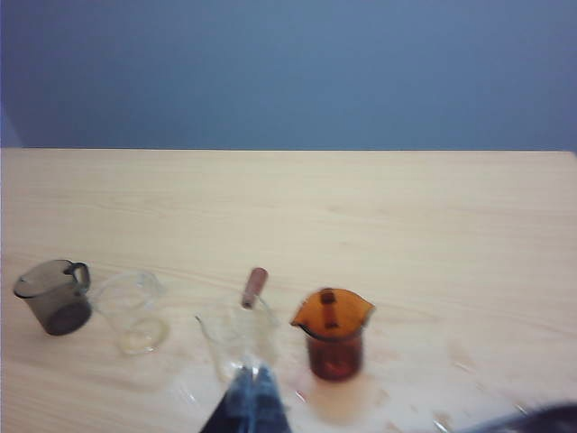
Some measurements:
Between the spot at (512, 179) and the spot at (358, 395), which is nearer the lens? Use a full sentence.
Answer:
When the spot at (358, 395) and the spot at (512, 179) are compared by distance to the camera, the closer is the spot at (358, 395).
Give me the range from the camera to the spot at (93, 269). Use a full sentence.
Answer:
As far as I can tell, the spot at (93, 269) is 52.7 cm from the camera.
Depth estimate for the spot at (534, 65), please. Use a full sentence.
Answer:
In camera coordinates, the spot at (534, 65) has a depth of 73.3 cm.
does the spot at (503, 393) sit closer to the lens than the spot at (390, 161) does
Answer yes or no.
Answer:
yes
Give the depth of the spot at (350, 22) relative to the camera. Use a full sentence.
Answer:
The estimated depth of the spot at (350, 22) from the camera is 76.0 cm.
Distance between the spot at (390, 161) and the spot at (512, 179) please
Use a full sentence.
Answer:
Taking depth into account, the spot at (390, 161) and the spot at (512, 179) are 18.1 cm apart.
